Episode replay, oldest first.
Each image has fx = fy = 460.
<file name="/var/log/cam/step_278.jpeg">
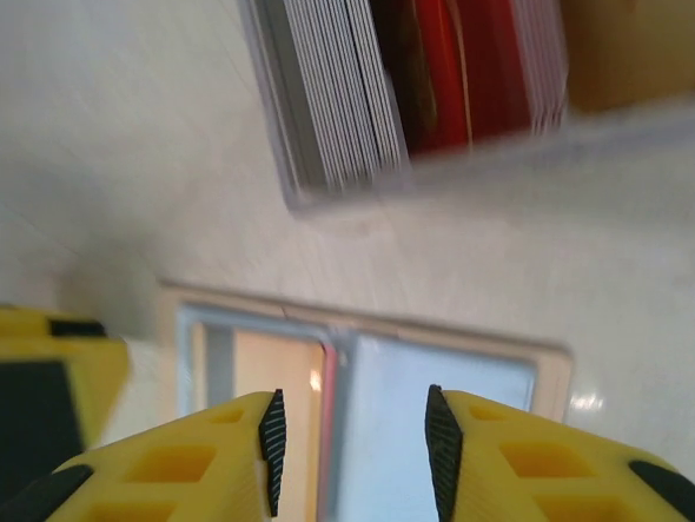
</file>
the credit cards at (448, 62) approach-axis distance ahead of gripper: 4.2 cm
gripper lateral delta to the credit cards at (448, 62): Right by 2.1 cm
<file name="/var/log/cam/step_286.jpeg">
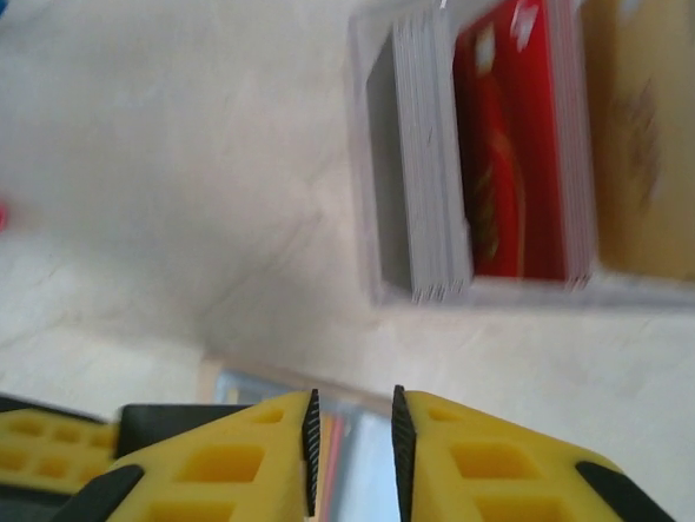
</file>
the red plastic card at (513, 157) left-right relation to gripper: Right
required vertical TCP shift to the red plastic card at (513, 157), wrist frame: Up by 3.4 cm
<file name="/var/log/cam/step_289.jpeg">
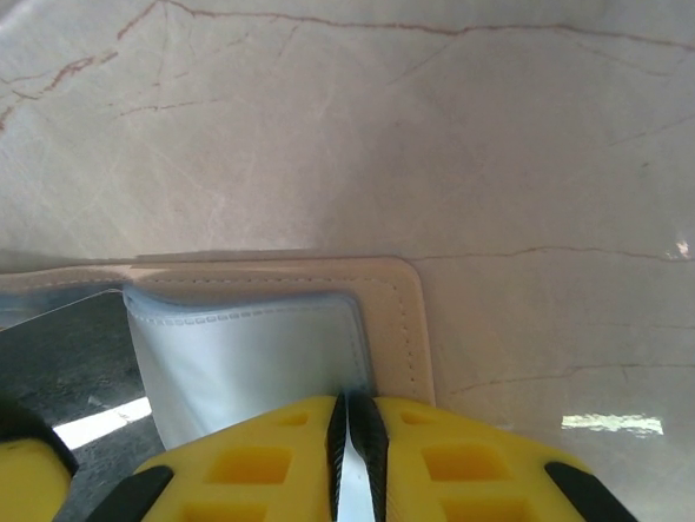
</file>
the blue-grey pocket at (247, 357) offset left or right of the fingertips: Left by 2.1 cm
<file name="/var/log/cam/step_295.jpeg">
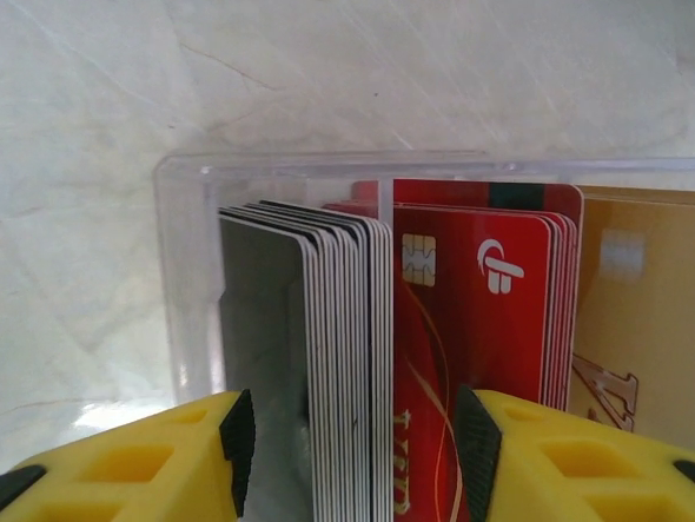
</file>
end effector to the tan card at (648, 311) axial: 0.7 cm
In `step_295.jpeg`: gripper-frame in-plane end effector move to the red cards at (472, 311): Right by 2.3 cm; up by 1.9 cm
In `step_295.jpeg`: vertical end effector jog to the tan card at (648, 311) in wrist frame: Up by 2.1 cm
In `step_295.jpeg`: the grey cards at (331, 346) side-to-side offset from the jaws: Left by 0.4 cm
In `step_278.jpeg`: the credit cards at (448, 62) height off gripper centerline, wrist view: Up by 6.3 cm
